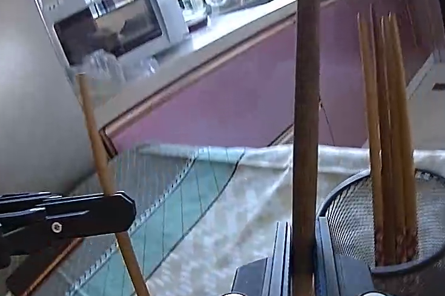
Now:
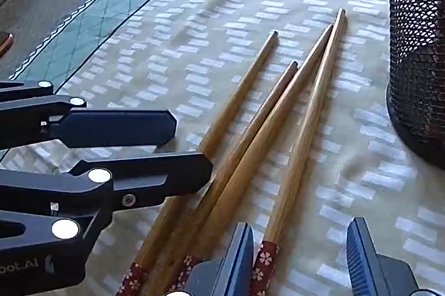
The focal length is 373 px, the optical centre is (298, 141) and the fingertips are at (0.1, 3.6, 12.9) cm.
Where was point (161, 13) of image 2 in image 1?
[207, 237]
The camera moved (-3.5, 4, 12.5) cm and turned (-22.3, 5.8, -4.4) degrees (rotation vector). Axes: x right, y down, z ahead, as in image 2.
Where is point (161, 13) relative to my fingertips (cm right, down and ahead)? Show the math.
In image 1: (207, 237)
Lens distortion: too large to triangulate
Depth by eye ≈ 25.5 cm
Right of the camera ≈ -10.3 cm
Down from the camera ≈ -9.7 cm
Offset = (right, down, depth) − fingertips = (-10.3, -9.7, 25.5) − (0.1, 3.6, 12.9) = (-10.4, -13.3, 12.6) cm
If I closed now, would that point be between the fingertips? no
